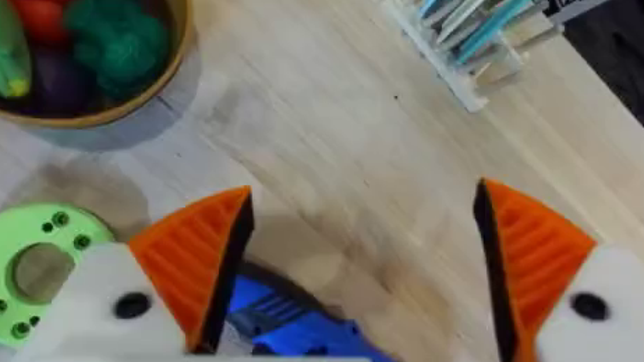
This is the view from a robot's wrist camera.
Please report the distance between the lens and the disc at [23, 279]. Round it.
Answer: About 13 inches from the camera.
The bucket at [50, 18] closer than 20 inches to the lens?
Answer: yes
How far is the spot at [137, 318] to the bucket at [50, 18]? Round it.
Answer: My estimate is 10 inches.
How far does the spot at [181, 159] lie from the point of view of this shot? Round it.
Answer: 15 inches from the camera.
